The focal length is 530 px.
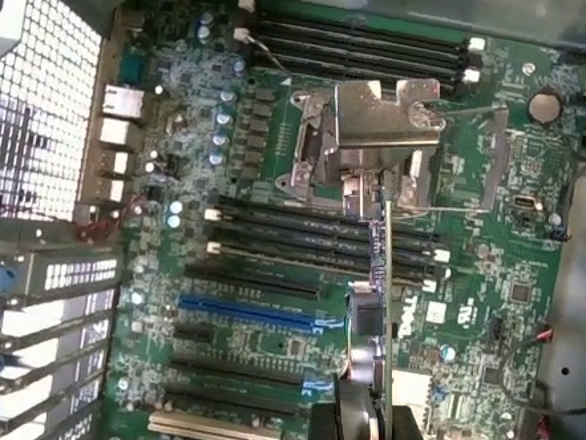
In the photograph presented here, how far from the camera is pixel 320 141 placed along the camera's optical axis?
1.128 feet

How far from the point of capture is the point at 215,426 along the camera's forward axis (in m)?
0.34

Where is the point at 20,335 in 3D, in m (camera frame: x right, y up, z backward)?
(-0.127, -0.054, -0.247)

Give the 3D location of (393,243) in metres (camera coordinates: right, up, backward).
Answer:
(0.065, -0.016, -0.335)

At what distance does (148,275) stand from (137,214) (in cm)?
4.1

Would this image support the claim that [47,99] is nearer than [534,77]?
Yes

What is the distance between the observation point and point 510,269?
0.33 metres

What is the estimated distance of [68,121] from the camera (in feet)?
0.98

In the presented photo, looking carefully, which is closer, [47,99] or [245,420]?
[47,99]

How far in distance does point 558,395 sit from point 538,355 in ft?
0.12

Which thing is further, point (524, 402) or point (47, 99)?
point (524, 402)

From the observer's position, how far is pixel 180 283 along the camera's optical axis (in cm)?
35.0

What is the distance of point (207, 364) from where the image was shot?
1.109 ft

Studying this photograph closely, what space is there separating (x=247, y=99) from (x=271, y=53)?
33mm

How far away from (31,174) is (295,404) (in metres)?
0.21

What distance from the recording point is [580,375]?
0.34 meters

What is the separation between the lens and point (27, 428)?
0.26 meters

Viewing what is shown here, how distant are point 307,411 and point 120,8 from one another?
0.919 feet

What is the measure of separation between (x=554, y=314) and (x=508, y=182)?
9.6 centimetres

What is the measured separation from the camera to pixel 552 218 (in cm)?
33.1

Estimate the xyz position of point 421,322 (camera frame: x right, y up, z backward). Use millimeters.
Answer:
(85, -67, -337)
